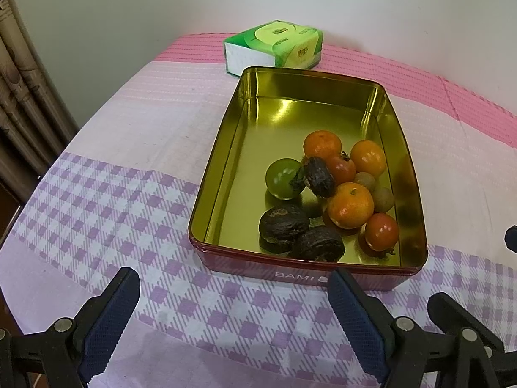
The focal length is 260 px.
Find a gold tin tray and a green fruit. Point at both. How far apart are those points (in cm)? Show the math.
Gold tin tray: pixel (276, 106), depth ≈ 31.6 cm
Green fruit: pixel (280, 173), depth ≈ 21.9 cm
Gap in the image plane ≈ 9.7 cm
Depth gap = 31.6 − 21.9 = 9.7 cm
Total distance = √(gap in the image plane² + depth gap²) = √(9.7² + 9.7²) = 13.7 cm
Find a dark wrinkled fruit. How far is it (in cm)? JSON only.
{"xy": [320, 244], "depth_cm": 17.3}
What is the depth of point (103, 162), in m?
0.293
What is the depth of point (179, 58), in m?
0.434
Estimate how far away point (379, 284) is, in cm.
16.8
